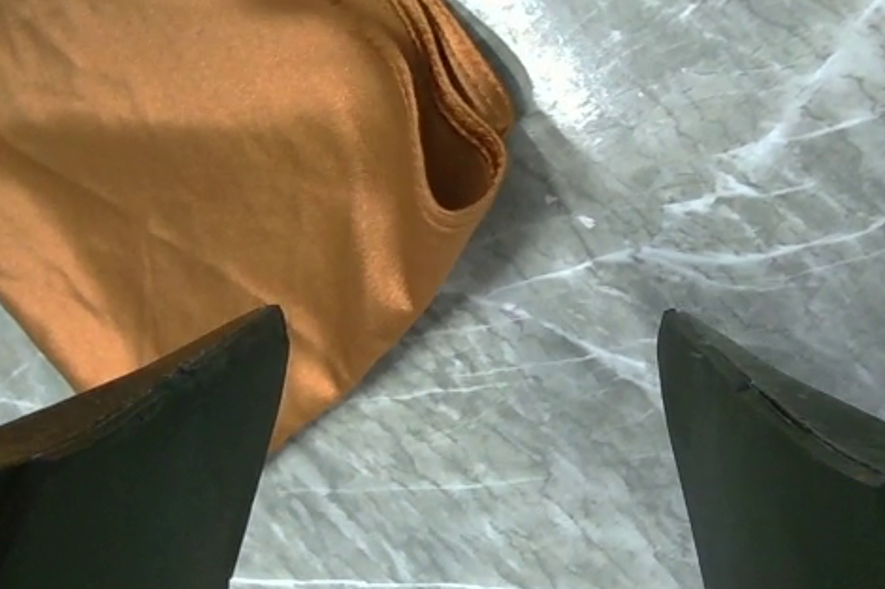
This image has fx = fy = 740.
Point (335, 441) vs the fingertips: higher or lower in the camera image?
Point (335, 441) is lower in the camera image.
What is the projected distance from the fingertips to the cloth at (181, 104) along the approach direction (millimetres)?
113 mm forward.
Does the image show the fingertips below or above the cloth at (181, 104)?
The fingertips appear below the cloth at (181, 104) in the image.
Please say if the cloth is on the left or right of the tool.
Going by the photo, left.
